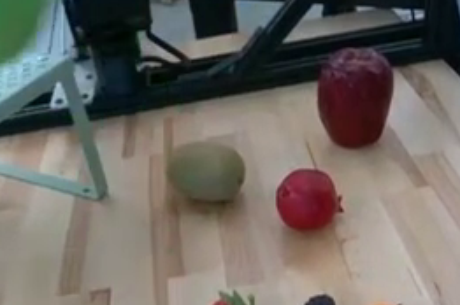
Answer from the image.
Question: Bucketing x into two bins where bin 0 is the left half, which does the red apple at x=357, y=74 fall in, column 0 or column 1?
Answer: Column 1

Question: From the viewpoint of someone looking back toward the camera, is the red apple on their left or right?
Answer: Left

